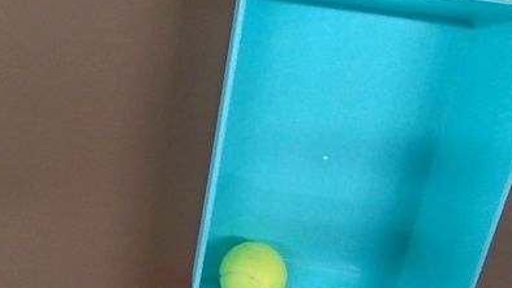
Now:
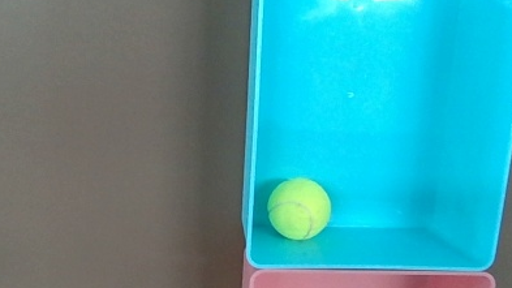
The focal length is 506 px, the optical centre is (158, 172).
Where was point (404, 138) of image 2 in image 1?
[376, 210]
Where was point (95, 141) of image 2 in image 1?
[41, 176]
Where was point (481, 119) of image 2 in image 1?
[459, 210]
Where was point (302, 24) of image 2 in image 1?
[282, 75]
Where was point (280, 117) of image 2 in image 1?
[246, 173]
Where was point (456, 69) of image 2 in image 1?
[443, 145]
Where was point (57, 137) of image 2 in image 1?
[0, 167]
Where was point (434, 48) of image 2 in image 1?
[423, 119]
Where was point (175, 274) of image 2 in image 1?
out of view
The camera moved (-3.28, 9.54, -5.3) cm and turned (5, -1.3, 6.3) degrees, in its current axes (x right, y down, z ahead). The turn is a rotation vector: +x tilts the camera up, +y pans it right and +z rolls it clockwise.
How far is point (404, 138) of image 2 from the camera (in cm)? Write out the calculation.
In image 1: (376, 210)
Lens distortion: small
Corrected for the turn = (376, 210) rotated by (-5, 1.3, -6.3) degrees = (397, 230)
Shift in y = 230 - 138 = 92 px
Pixels from centre = 230 - 172 = 58 px
Depth = (focal length · move down - pixels from centre · move ahead) / shift = (506 · 9.54 - 58 · (-5.3)) / 92 = (4827.24 - (-307.4)) / 92 = 5134.64 / 92 = 55.8 cm
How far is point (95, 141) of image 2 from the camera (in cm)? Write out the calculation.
In image 1: (41, 176)
Lens distortion: small
Corrected for the turn = (41, 176) rotated by (-5, 1.3, -6.3) degrees = (56, 232)
Shift in y = 232 - 141 = 91 px
Pixels from centre = 232 - 172 = 60 px
Depth = (focal length · move down - pixels from centre · move ahead) / shift = (506 · 9.54 - 60 · (-5.3)) / 91 = (4827.24 - (-318)) / 91 = 5145.24 / 91 = 56.5 cm
